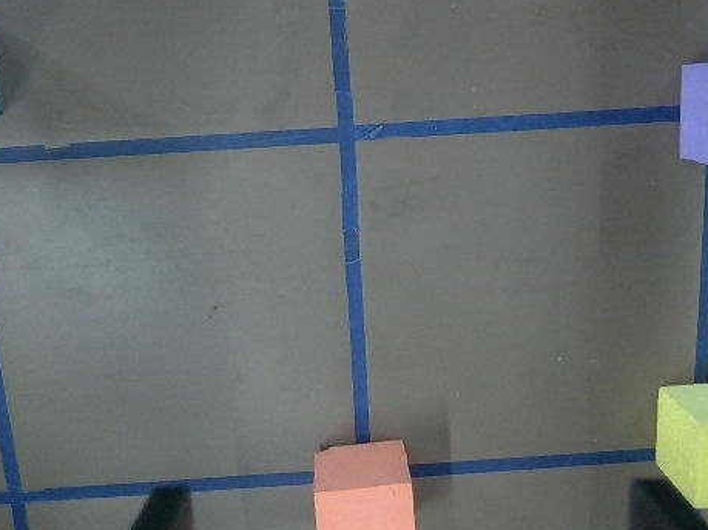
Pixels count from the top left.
Question: Quick one: depth of the spot at column 546, row 370, in mm? No need to be exact.
Answer: 493 mm.

Question: If you measured from the camera, would the spot at column 546, row 469 or the spot at column 127, row 31 be closer?
Answer: The spot at column 127, row 31.

Question: What's the depth of the spot at column 181, row 319 in this frame, in mm? No need to be exact.
Answer: 478 mm.

Question: Which lies at the greater depth: the spot at column 283, row 478 or the spot at column 67, row 54?
Answer: The spot at column 283, row 478.

Question: Check whether the distance from the camera to the spot at column 153, row 130 is below 1000 mm.
Answer: Yes.

